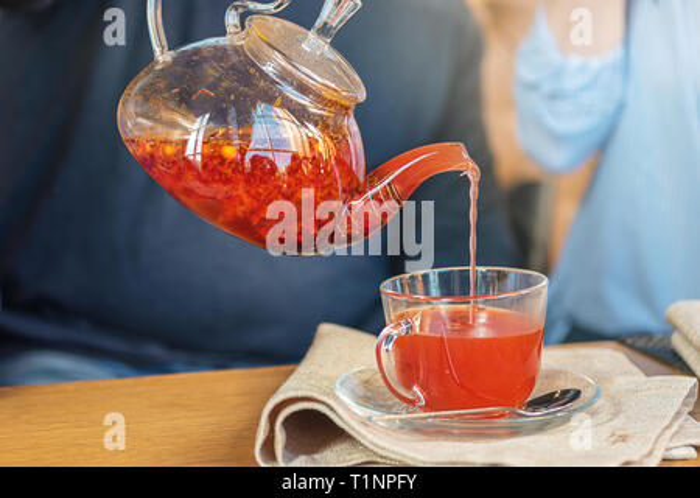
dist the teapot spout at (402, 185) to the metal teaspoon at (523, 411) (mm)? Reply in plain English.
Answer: That's roughly 140 mm.
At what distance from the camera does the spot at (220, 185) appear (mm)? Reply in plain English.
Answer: Roughly 612 mm.
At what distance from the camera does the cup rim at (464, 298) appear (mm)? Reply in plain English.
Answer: It's roughly 610 mm from the lens.
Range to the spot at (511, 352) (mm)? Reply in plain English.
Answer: 617 mm, roughly.
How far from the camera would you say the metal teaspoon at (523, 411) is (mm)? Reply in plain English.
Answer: 618 mm or so.
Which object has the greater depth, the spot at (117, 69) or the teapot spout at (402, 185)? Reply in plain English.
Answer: Probably the spot at (117, 69).
